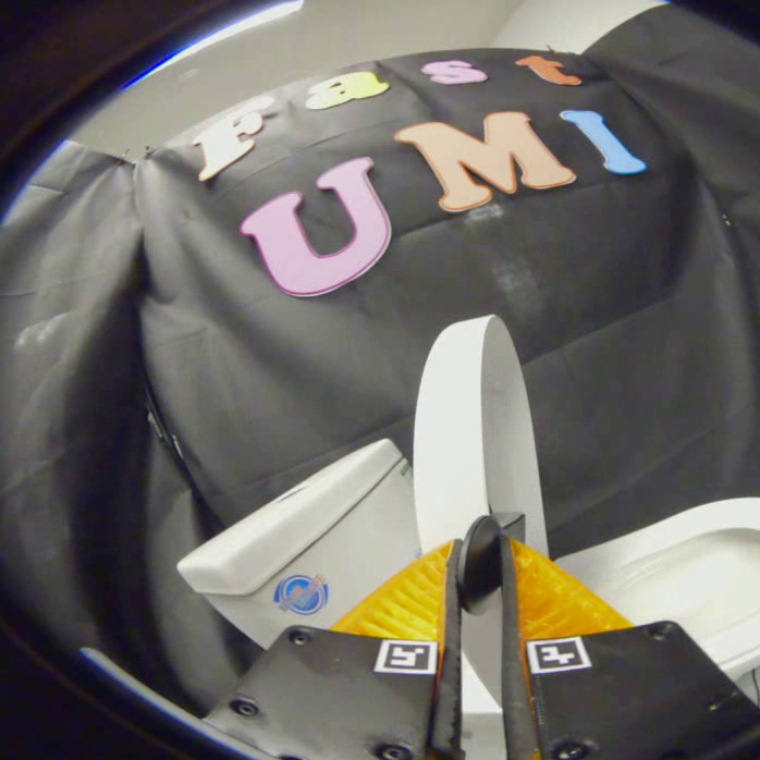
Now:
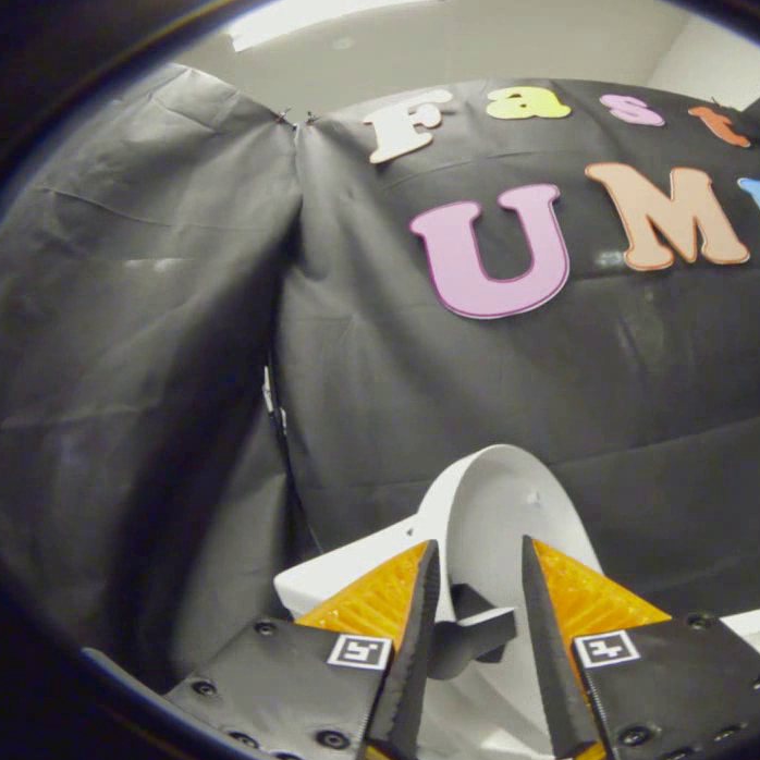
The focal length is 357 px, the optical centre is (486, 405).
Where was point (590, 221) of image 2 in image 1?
[405, 180]
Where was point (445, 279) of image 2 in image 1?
[280, 268]
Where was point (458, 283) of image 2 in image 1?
[292, 268]
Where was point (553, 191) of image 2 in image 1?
[366, 162]
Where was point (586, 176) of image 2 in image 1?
[397, 141]
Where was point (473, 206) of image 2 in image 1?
[294, 195]
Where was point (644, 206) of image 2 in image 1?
[456, 154]
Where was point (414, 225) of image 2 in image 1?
[244, 228]
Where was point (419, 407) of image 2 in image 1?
[285, 392]
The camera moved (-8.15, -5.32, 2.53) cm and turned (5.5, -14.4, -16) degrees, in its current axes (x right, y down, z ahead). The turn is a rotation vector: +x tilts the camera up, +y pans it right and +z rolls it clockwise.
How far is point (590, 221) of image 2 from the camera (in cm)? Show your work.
In image 1: (405, 180)
Lens distortion: too large to triangulate
Depth ≈ 59.7 cm
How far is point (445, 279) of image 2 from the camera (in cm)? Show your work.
In image 1: (280, 268)
Lens distortion: too large to triangulate
Depth ≈ 64.1 cm
